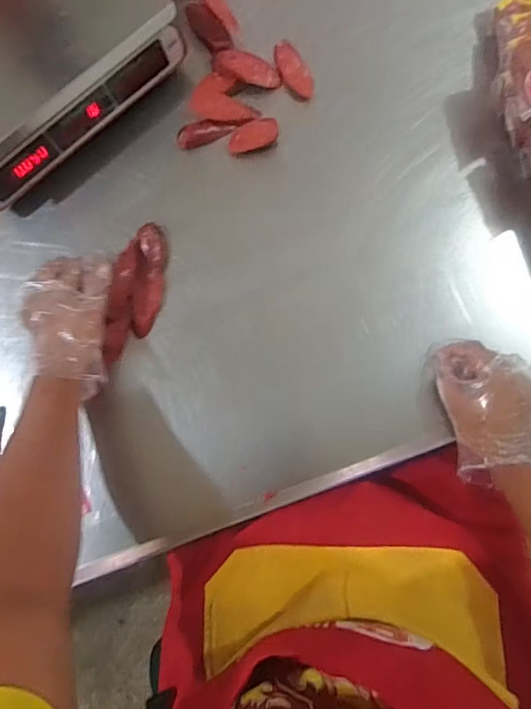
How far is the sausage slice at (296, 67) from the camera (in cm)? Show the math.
Opposite edges: (280, 41), (306, 101)
Actual span: about 9.3 cm
Span in the image = sqrt((306 - 280)^2 + (101 - 41)^2) = 65 px
Focal length: about 480 px
Depth = focal length * actual span / span in the image = 480 * 9.3 / 65 = 68.7 cm
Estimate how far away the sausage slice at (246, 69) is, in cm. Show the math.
Opposite edges: (214, 56), (280, 83)
Actual span: about 10.1 cm
Span in the image = sqrt((280 - 214)^2 + (83 - 56)^2) = 71 px
Depth = focal length * actual span / span in the image = 480 * 10.1 / 71 = 68.3 cm
